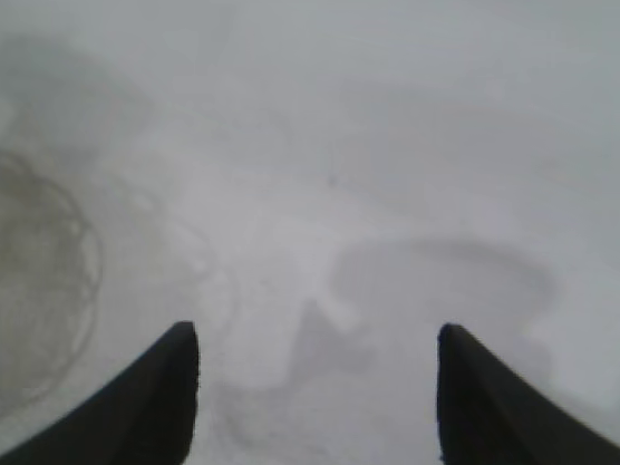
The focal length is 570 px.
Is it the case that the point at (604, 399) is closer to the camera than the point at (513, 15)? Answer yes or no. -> yes
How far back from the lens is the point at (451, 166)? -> 0.238 m
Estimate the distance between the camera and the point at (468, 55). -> 0.248 m
